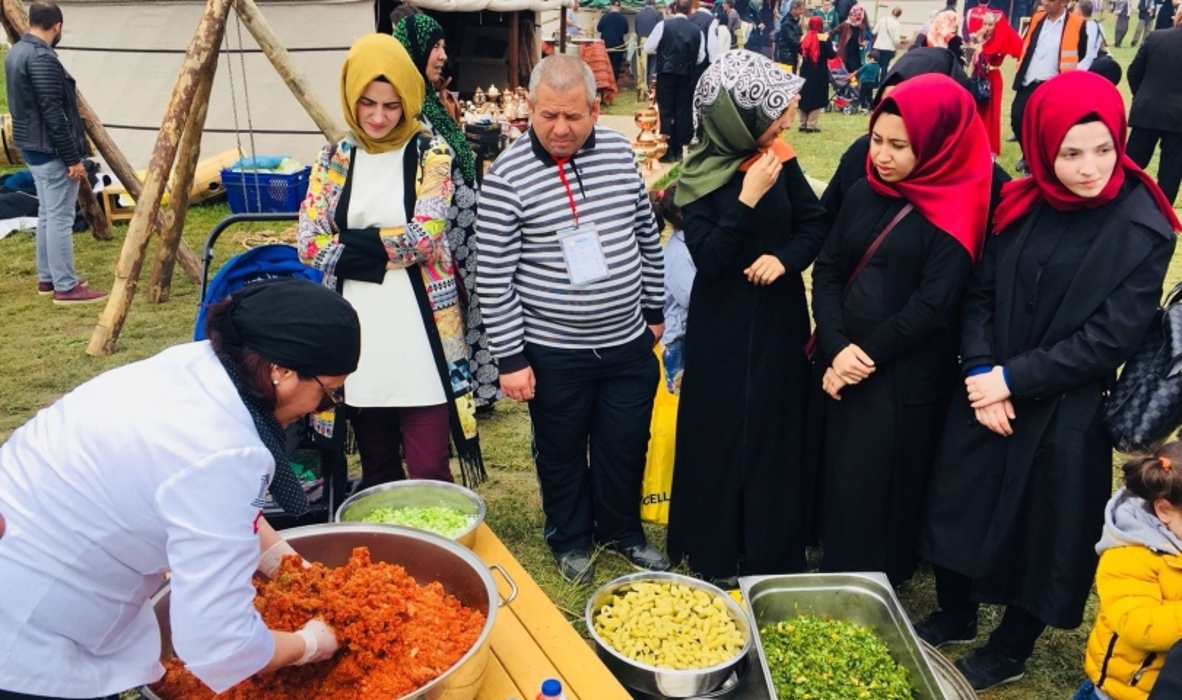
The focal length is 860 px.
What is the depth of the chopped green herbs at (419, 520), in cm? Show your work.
Edge pixels: (375, 508), (469, 526)
Real size ≈ 32.7 cm
Size in the image = √((469 - 375)² + (526 - 508)²) = 96 px
Depth = focal length × real size / size in the image = 860 × 32.7 / 96 = 292.9 cm
